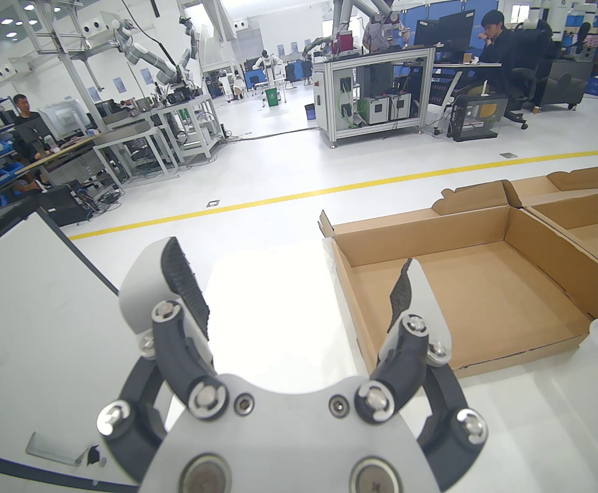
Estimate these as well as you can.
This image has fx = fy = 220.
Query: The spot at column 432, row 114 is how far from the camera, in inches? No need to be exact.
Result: 109
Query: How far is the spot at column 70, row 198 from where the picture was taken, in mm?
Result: 2347
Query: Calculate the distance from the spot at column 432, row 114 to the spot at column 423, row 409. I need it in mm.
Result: 3606
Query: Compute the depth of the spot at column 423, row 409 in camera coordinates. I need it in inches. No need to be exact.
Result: 9
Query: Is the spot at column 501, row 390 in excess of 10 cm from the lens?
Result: Yes
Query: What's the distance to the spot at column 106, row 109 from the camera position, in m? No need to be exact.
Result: 3.40
